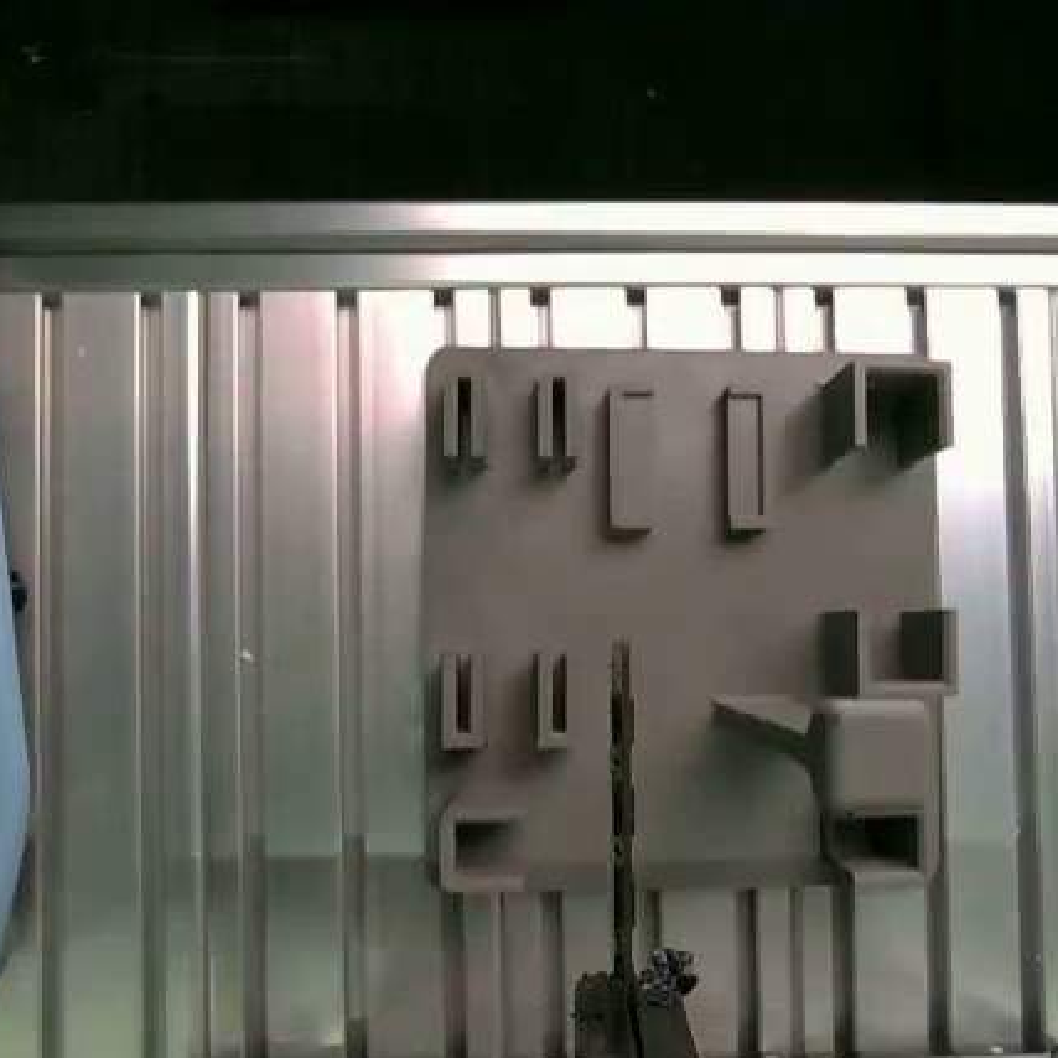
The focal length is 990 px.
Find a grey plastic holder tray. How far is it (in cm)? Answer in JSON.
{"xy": [724, 509], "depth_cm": 39.8}
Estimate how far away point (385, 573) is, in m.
0.397
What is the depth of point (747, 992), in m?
0.401
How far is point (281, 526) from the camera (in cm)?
39.6
